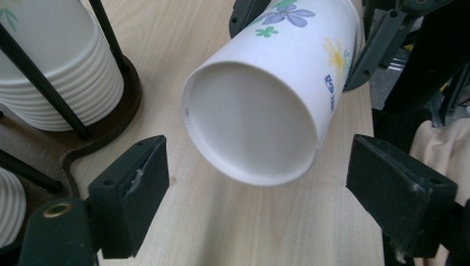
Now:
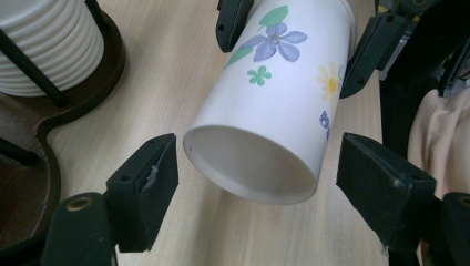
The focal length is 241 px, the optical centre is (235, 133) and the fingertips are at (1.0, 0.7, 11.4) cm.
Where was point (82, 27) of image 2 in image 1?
[108, 72]
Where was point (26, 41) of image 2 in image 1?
[64, 87]
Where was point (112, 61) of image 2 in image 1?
[130, 100]
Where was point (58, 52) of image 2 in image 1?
[87, 94]
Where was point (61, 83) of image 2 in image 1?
[86, 119]
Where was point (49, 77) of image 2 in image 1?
[77, 114]
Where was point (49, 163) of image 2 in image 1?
[72, 191]
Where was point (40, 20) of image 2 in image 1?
[76, 71]
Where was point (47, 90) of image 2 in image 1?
[75, 126]
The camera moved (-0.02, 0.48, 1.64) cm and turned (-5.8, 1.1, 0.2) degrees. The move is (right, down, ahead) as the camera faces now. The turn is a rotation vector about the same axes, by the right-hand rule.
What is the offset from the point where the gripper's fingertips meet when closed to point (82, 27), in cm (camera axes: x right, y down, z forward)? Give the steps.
Match in image 1: (108, 72)
Lens distortion: small
Corrected for the turn = (108, 72) rotated by (5.8, -1.1, -0.2) degrees = (98, 45)
Shift in y = 45 - 27 = 18 px
Pixels from centre = 45 - 133 = -88 px
Depth = (focal length · move down - pixels from centre · move ahead) / shift = (241 · 0.48 - (-88) · 1.64) / 18 = (115.68 - (-144.32)) / 18 = 260 / 18 = 14.4 cm
Right of the camera = (x - centre x) · depth / focal length = (82 - 235) · 14.4 / 241 = -9.1 cm
Down from the camera = (y - centre y) · depth / focal length = (27 - 133) · 14.4 / 241 = -6.3 cm
From the fingertips = (right, down, depth) - fingertips = (-9.1, -6.3, 14.4) - (1.0, 0.7, 11.4) = (-10.1, -7.0, 3.0) cm
If I closed now, would that point be between the fingertips? no
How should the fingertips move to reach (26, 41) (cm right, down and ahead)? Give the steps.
Match in image 1: (64, 87)
Lens distortion: small
Corrected for the turn = (64, 87) rotated by (5.8, -1.1, -0.2) degrees = (52, 61)
Shift in x = 52 - 26 = 26 px
Pixels from centre = 52 - 235 = -183 px
Depth = (focal length · move right - pixels from centre · move ahead) / shift = (241 · (-0.02) - (-183) · 1.64) / 26 = (-4.82 - (-300.12)) / 26 = 295.3 / 26 = 11.4 cm
Right of the camera = (x - centre x) · depth / focal length = (26 - 235) · 11.4 / 241 = -9.9 cm
Down from the camera = (y - centre y) · depth / focal length = (41 - 133) · 11.4 / 241 = -4.4 cm
From the fingertips = (right, down, depth) - fingertips = (-9.9, -4.4, 11.4) - (1.0, 0.7, 11.4) = (-10.9, -5.1, 0.0) cm
If I closed now, would that point be between the fingertips? no
